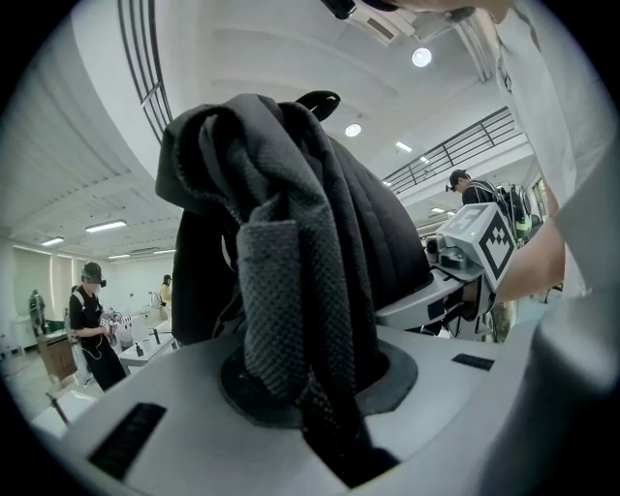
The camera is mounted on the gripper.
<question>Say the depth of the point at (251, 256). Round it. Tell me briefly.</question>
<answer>The distance from the camera to the point at (251, 256) is 0.06 metres.</answer>
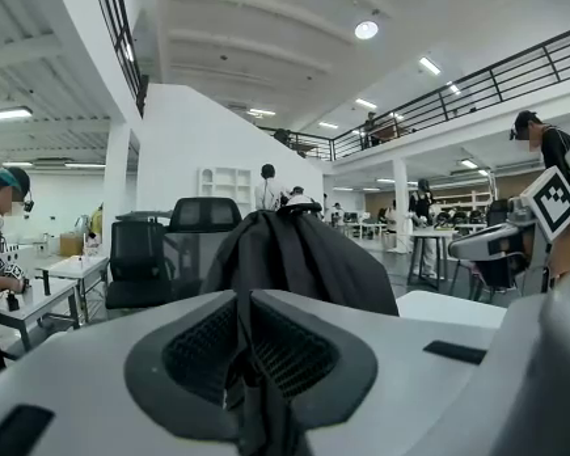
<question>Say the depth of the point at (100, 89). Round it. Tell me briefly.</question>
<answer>The distance from the camera to the point at (100, 89) is 1.11 metres.</answer>
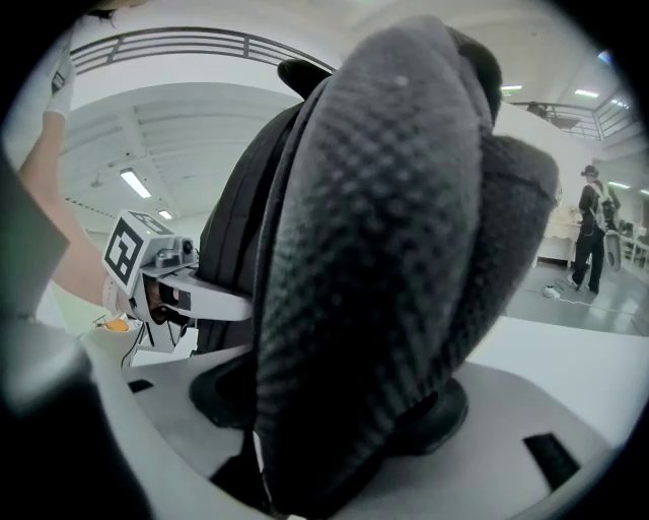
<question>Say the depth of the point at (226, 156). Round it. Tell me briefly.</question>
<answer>The distance from the camera to the point at (226, 156) is 2.20 metres.</answer>
